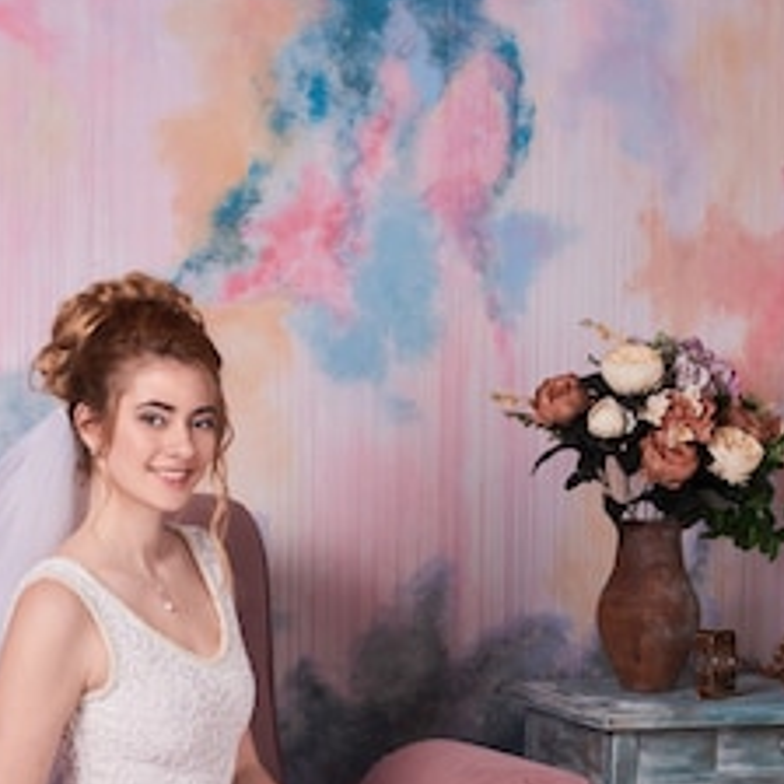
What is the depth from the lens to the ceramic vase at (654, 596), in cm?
423.0
